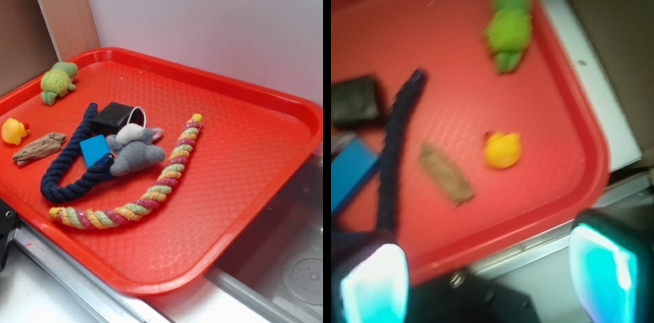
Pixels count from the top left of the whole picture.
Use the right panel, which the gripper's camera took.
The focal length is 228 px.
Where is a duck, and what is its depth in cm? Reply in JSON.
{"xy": [502, 150], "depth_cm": 21.0}
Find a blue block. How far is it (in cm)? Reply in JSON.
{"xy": [341, 175], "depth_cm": 19.5}
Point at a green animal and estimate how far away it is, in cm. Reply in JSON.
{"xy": [509, 31], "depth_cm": 21.6}
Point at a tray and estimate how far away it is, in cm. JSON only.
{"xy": [584, 119], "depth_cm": 22.0}
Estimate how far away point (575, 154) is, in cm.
22.7
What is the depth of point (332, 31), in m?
0.215
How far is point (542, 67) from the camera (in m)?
0.237
